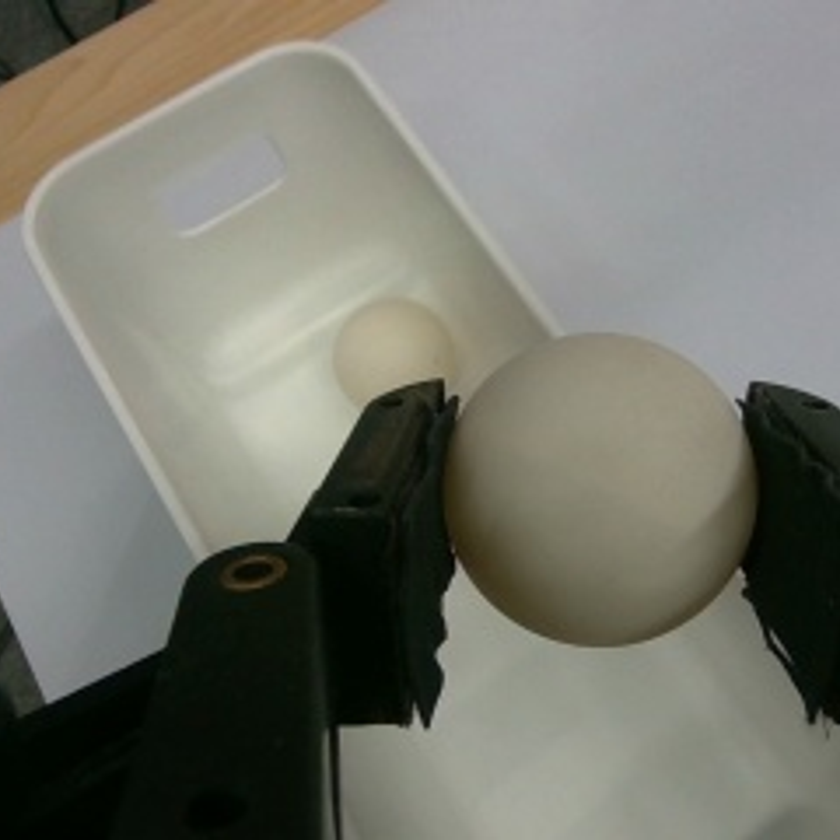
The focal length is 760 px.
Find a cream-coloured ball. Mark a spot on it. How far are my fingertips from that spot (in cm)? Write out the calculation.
Where the fingertips would meet: pixel (589, 471), depth ~ 11.4 cm
Cream-coloured ball: pixel (568, 516), depth ~ 8.5 cm
Ahead = object depth - fingertip depth = 8.5 - 11.4 = -2.9 cm
Right of the fingertips ~ -0.5 cm
Down from the fingertips ~ 0.3 cm
Distance = sqrt(ahead**2 + right**2 + down**2) = sqrt((-2.9)**2 + (-0.5)**2 + 0.3**2) = 3.0 cm
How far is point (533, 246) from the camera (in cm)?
29.1
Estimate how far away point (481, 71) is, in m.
0.32
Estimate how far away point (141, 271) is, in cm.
23.4
